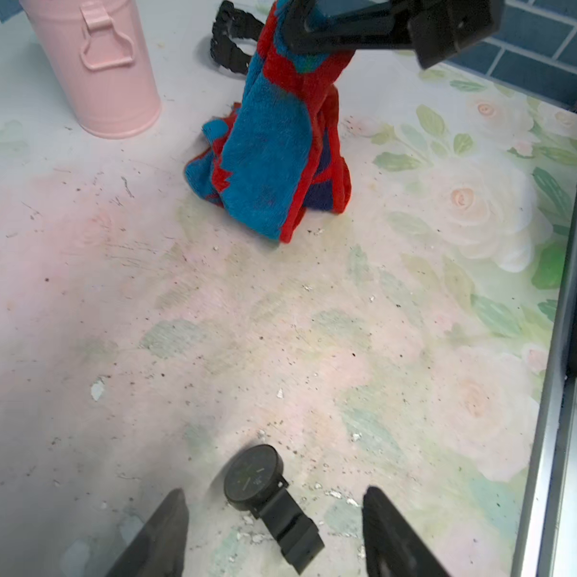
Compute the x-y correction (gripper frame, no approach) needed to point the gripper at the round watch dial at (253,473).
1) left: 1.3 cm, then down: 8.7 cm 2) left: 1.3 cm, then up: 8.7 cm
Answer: 1) left: 1.3 cm, then down: 8.7 cm
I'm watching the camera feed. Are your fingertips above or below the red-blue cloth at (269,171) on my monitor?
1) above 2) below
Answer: 2) below
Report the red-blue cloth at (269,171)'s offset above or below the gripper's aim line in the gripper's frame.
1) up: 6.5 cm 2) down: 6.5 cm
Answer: 1) up: 6.5 cm
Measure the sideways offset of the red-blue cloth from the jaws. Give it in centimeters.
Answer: left: 0.3 cm
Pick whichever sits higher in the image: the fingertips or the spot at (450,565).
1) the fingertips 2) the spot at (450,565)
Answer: 1) the fingertips
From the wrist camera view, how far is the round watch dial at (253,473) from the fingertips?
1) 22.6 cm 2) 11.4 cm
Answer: 2) 11.4 cm
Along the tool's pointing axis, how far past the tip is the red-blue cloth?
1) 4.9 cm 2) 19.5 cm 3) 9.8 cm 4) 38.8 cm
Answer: 2) 19.5 cm
